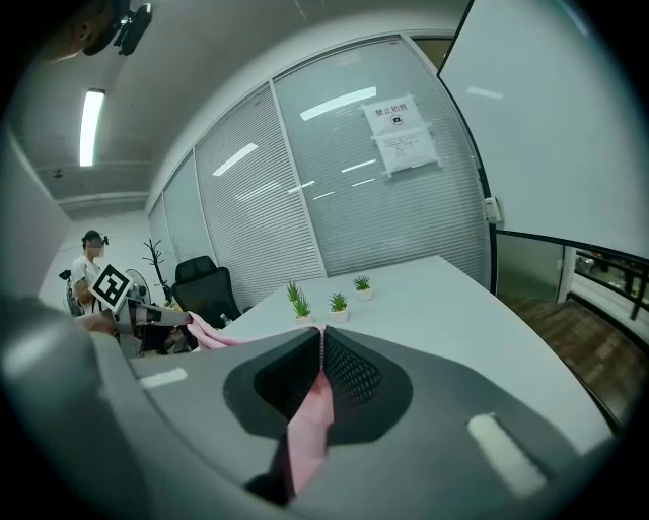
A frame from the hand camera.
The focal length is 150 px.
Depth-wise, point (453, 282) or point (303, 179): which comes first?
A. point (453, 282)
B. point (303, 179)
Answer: A
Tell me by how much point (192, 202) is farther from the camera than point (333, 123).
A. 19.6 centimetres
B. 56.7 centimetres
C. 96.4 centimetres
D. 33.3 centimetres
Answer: B
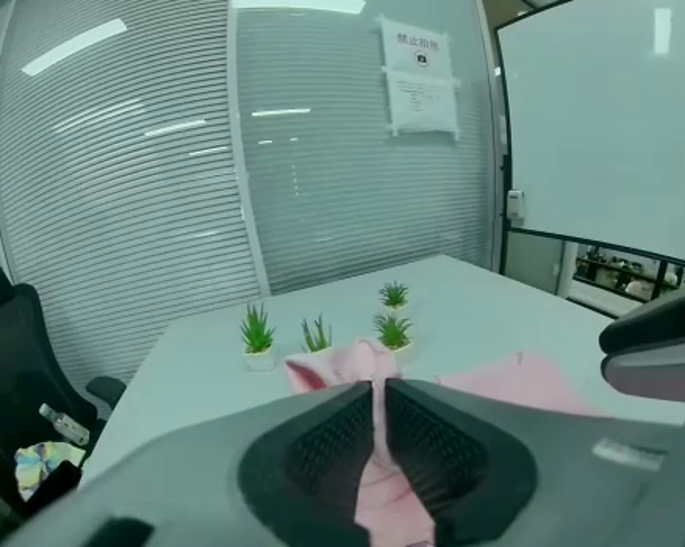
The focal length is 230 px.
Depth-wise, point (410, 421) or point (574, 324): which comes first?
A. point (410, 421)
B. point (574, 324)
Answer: A
